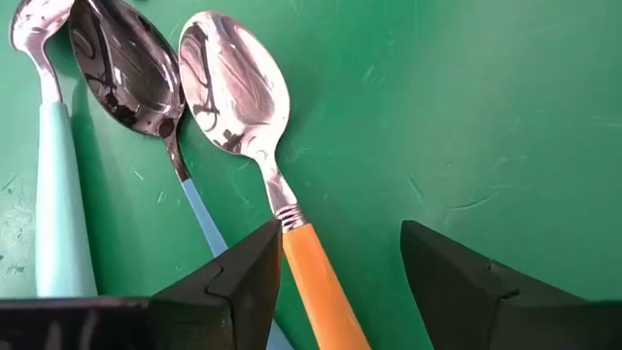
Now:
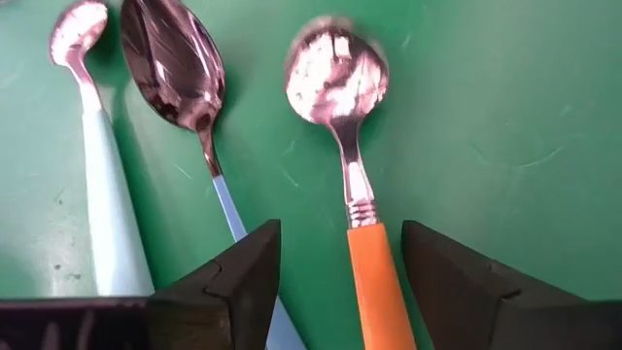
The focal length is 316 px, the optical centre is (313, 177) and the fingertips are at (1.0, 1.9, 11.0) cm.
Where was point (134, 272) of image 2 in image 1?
[78, 269]
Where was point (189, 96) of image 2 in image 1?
[147, 104]
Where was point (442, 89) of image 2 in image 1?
[390, 126]
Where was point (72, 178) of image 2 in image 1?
[24, 168]
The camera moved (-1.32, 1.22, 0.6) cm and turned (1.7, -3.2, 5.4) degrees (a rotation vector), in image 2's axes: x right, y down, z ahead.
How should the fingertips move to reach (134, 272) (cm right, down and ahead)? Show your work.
In image 1: (78, 269)
Lens distortion: small
Without the rotation = (78, 269) rotated by (-1.7, 3.2, -5.4) degrees = (112, 296)
Shift in y = 296 - 272 = 24 px
Pixels from centre = 296 - 177 = 119 px
Depth = (focal length * move down - pixels from centre * move ahead) / shift = (316 * 1.22 - 119 * 0.6) / 24 = (385.52 - 71.4) / 24 = 314.12 / 24 = 13.1 cm
Right of the camera = (x - centre x) * depth / focal length = (134 - 313) * 13.1 / 316 = -7.4 cm
Down from the camera = (y - centre y) * depth / focal length = (272 - 177) * 13.1 / 316 = 3.9 cm
From the fingertips = (right, down, depth) - fingertips = (-7.4, 3.9, 13.1) - (1.0, 1.9, 11.0) = (-8.4, 2.0, 2.1) cm
Between the fingers? no
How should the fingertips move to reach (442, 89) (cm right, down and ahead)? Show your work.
In image 1: (390, 126)
Lens distortion: small
Without the rotation = (390, 126) rotated by (-1.7, 3.2, -5.4) degrees = (404, 127)
Shift in x = 404 - 442 = -38 px
Pixels from centre = 404 - 313 = 91 px
Depth = (focal length * move right - pixels from centre * move ahead) / shift = (316 * (-1.32) - 91 * 0.6) / (-38) = (-417.12 - 54.6) / (-38) = -471.72 / (-38) = 12.4 cm
Right of the camera = (x - centre x) * depth / focal length = (442 - 313) * 12.4 / 316 = 5.1 cm
Down from the camera = (y - centre y) * depth / focal length = (89 - 177) * 12.4 / 316 = -3.5 cm
From the fingertips = (right, down, depth) - fingertips = (5.1, -3.5, 12.4) - (1.0, 1.9, 11.0) = (4.1, -5.4, 1.4) cm
Between the fingers? no
